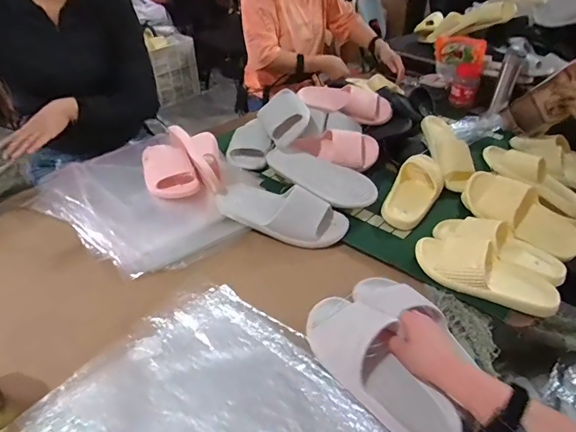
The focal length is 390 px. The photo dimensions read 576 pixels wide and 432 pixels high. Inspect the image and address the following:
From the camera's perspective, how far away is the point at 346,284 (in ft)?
2.56

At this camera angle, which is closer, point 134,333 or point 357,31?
point 134,333

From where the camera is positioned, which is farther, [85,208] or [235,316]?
[85,208]

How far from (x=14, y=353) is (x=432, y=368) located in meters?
0.60

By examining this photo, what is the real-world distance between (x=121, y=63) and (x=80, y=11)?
14.5 centimetres

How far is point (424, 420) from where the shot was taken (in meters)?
0.50

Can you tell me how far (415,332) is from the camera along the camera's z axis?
0.52m

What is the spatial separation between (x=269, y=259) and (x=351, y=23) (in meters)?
1.29

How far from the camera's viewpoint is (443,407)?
500 millimetres

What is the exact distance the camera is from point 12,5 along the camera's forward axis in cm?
106.2

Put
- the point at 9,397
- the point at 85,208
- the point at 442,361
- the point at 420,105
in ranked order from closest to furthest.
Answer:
1. the point at 442,361
2. the point at 9,397
3. the point at 85,208
4. the point at 420,105

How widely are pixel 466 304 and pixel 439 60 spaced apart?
1.30m

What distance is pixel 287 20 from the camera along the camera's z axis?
5.003 ft

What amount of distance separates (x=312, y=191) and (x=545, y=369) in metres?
0.64

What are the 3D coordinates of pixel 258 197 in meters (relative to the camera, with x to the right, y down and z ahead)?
(-0.059, -0.039, 0.876)

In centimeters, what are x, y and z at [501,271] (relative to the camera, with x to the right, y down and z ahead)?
(39.8, 10.3, 68.6)

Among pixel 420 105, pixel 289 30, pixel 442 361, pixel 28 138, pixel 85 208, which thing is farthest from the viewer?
pixel 289 30

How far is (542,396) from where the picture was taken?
2.217 feet

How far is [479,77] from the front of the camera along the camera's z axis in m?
1.54

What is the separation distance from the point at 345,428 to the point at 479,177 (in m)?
0.63

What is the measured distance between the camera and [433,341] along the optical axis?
0.51 meters

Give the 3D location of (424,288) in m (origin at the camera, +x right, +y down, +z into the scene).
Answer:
(0.253, 0.134, 0.696)

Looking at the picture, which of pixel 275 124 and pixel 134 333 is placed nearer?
pixel 134 333
